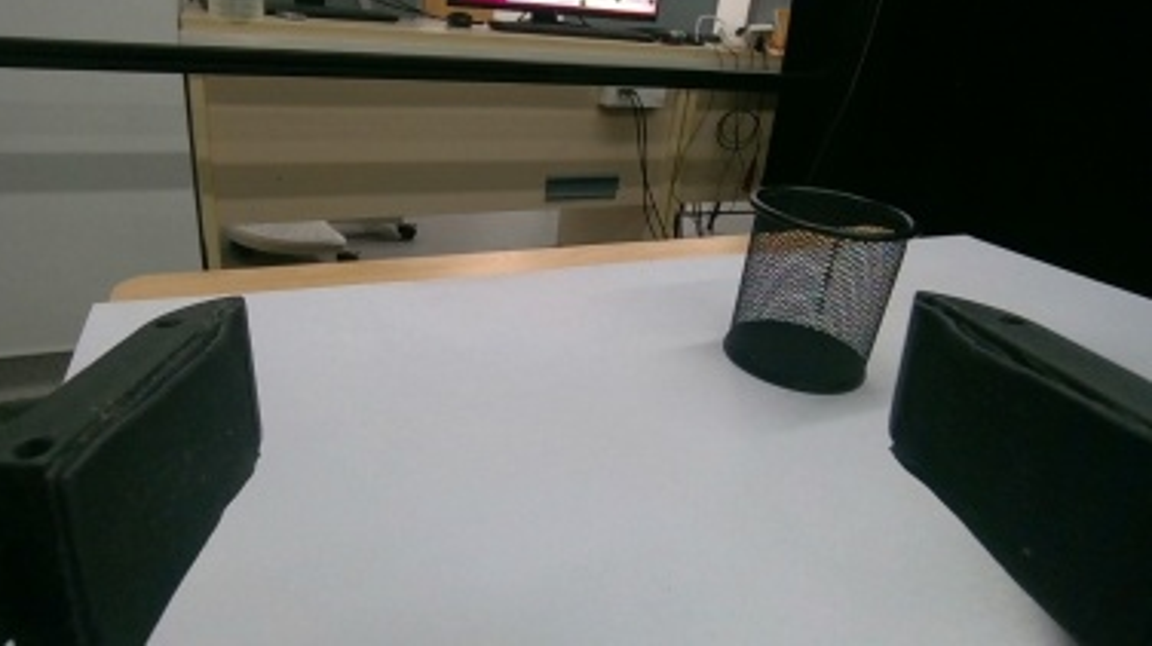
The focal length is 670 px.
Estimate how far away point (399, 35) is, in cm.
140.9
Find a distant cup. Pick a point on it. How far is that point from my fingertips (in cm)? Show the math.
Where the fingertips would meet: at (560, 322), depth ≈ 11.4 cm
Distant cup: at (819, 286), depth ≈ 35.3 cm
Forward = object depth − fingertip depth = 35.3 − 11.4 = 23.9 cm
Right of the fingertips ≈ 15.9 cm
Down from the fingertips ≈ -0.3 cm
Total distance = √(forward² + right² + down²) = √(23.9² + 15.9² + (-0.3)²) = 28.7 cm
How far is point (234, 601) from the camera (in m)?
0.220
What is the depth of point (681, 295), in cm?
49.5
